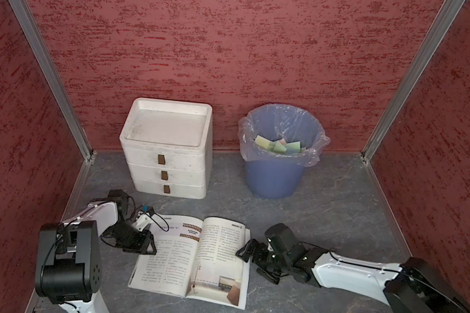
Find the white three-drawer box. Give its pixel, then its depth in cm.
(167, 146), 90.4 cm
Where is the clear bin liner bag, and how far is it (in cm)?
(269, 122), 100.6 cm
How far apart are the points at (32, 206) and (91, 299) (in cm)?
53.5
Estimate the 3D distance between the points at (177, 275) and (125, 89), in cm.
66.0
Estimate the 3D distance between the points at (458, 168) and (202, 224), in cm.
76.0
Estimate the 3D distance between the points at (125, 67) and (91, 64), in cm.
11.2
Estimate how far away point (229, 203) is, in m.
1.07
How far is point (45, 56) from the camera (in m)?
0.92
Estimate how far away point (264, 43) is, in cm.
90.6
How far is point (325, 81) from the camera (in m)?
1.01
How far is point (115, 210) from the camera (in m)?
0.70
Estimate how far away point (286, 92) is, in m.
1.05
